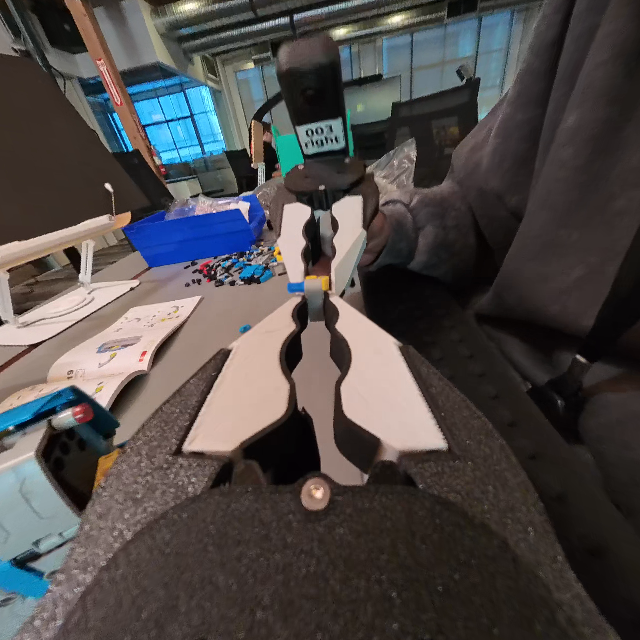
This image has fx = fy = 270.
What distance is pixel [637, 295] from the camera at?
Looks like 13.6 centimeters.
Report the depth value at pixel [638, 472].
Depth: 12.7 centimeters.
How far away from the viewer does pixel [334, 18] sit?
The camera is 447.9 centimeters from pixel [334, 18].
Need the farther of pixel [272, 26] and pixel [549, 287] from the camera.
The farther one is pixel [272, 26].
